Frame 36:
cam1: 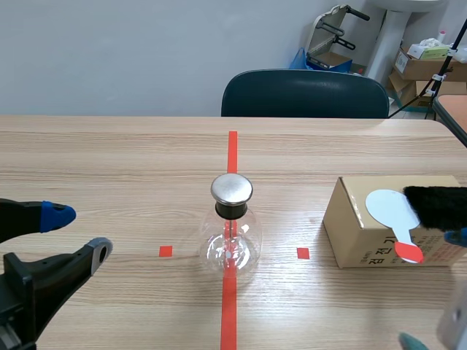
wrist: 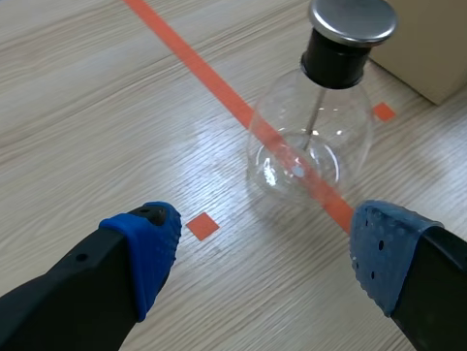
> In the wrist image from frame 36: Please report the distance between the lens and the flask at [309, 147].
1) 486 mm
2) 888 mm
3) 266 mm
3) 266 mm
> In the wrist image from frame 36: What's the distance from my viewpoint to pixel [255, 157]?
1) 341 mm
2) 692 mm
1) 341 mm
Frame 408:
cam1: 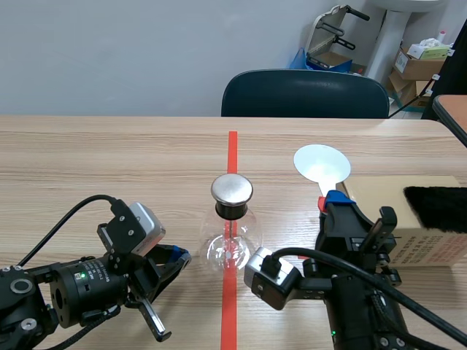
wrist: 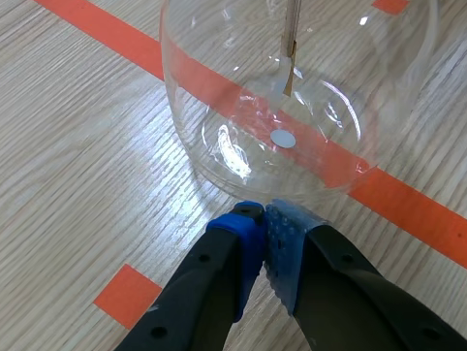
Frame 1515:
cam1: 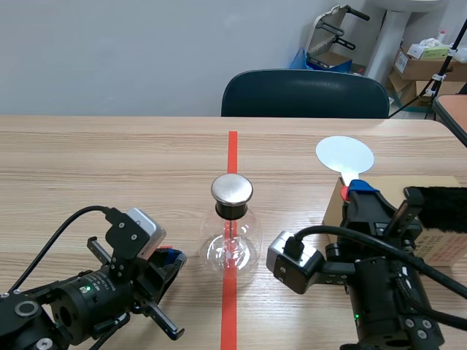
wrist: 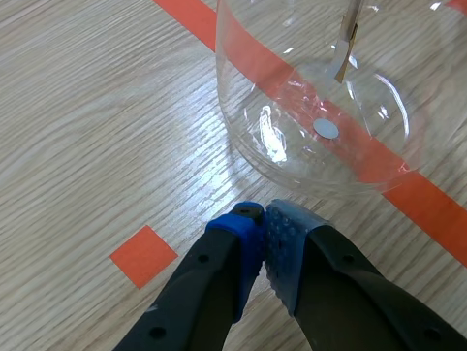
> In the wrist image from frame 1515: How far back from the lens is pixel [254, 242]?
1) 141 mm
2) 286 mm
1) 141 mm
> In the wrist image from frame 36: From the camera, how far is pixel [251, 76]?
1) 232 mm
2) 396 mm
2) 396 mm
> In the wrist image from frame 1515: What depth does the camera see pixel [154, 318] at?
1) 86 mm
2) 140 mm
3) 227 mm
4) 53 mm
1) 86 mm
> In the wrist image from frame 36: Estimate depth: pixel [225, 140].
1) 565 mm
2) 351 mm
2) 351 mm
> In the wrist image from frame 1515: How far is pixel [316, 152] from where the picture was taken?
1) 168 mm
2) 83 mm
1) 168 mm
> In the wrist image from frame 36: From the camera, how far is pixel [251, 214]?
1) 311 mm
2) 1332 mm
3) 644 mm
1) 311 mm
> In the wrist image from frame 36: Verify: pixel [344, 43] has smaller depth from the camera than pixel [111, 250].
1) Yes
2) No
2) No
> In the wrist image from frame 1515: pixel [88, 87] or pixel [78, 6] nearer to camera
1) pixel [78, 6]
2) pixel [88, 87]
2) pixel [88, 87]
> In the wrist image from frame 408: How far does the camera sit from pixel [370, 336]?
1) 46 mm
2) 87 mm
2) 87 mm
